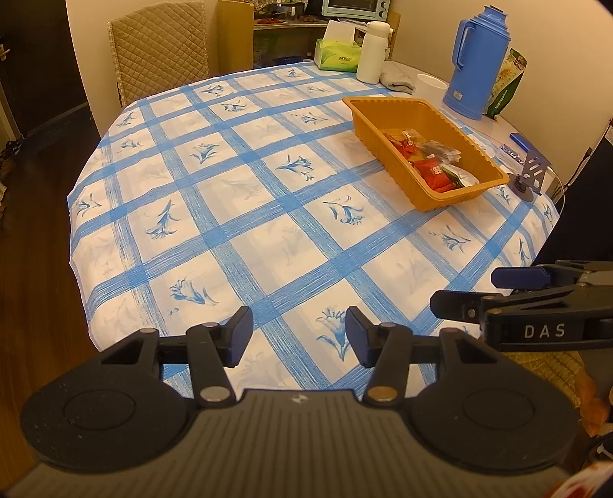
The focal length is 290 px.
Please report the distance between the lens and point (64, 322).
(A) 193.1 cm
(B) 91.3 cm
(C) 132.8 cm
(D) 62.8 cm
(B)
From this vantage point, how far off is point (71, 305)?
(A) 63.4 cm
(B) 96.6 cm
(B)
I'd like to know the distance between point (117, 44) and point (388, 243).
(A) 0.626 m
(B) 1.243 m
(B)
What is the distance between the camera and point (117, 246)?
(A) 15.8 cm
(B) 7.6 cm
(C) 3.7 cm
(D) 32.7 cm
(D)
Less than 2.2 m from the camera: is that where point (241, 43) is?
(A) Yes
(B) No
(A)
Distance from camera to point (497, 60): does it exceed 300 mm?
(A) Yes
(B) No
(A)
